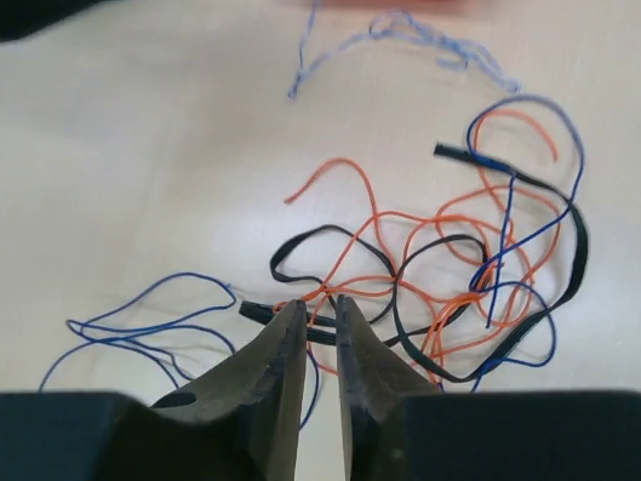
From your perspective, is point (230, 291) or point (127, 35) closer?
point (230, 291)

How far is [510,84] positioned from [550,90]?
24mm

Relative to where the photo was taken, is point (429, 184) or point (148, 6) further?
point (148, 6)

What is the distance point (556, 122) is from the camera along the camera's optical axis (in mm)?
278

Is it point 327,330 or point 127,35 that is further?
point 127,35

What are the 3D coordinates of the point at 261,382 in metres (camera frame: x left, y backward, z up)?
(0.010, -0.082, -0.024)

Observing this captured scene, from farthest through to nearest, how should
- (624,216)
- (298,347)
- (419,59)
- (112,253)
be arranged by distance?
(112,253) → (419,59) → (624,216) → (298,347)

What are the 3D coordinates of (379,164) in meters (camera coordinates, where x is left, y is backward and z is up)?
(-0.037, -0.295, 0.047)

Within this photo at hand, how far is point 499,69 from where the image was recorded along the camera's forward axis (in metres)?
0.289

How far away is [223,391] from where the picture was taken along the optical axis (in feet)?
0.253

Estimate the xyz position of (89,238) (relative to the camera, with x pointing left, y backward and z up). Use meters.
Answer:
(0.155, -0.325, 0.002)

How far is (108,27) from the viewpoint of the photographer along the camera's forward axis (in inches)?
13.54

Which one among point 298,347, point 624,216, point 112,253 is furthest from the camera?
point 112,253

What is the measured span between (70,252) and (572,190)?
320 millimetres

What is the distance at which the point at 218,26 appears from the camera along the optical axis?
32.8 centimetres

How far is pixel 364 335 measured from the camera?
0.108 m

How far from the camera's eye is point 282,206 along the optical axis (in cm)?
30.3

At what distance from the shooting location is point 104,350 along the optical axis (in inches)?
12.29

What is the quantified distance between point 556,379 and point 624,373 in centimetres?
3.6

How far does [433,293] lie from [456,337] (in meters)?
0.028

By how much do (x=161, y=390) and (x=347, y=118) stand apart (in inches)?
8.15

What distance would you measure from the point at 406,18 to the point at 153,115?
0.587 ft

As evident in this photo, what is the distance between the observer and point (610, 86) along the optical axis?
0.902ft
